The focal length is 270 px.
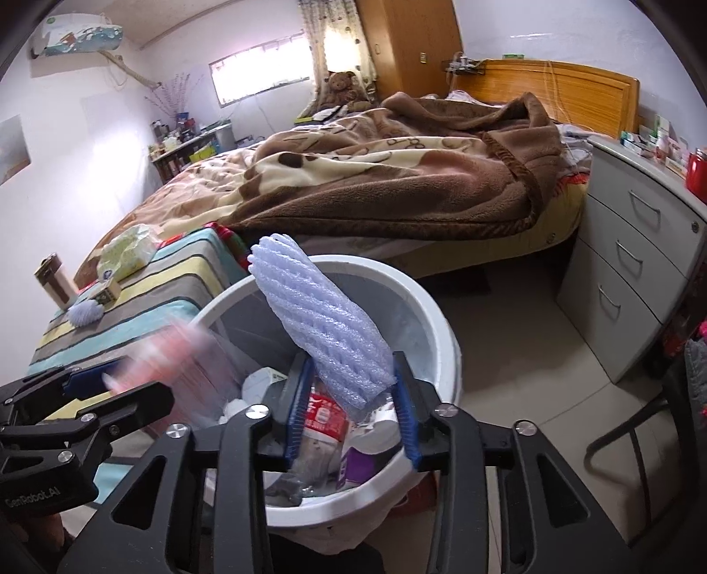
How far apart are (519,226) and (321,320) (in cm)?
52.5

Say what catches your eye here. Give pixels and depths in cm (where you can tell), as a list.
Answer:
- white foam net sleeve [318, 318]
- bin [438, 336]: 17.6 cm

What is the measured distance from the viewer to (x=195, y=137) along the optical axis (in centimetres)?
192.0

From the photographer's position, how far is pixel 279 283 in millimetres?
131

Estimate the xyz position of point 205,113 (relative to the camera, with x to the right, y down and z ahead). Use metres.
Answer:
(-1.395, -1.763, 1.973)

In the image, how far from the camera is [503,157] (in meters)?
0.51

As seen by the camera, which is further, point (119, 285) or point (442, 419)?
point (119, 285)

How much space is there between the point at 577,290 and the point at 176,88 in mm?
3297

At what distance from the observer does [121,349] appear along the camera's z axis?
0.797 feet

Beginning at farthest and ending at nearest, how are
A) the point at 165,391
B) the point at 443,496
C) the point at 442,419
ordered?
the point at 165,391 > the point at 442,419 > the point at 443,496

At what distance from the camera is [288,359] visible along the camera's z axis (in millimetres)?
334

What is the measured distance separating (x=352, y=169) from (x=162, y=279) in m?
0.49

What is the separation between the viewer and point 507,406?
566 mm

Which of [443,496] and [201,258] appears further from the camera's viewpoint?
[201,258]

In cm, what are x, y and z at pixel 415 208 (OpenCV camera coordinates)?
(12.7, -15.9, 48.8)

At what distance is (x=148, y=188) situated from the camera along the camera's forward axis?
1764mm

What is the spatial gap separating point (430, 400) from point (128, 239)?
55.0 centimetres

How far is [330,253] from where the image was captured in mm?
513
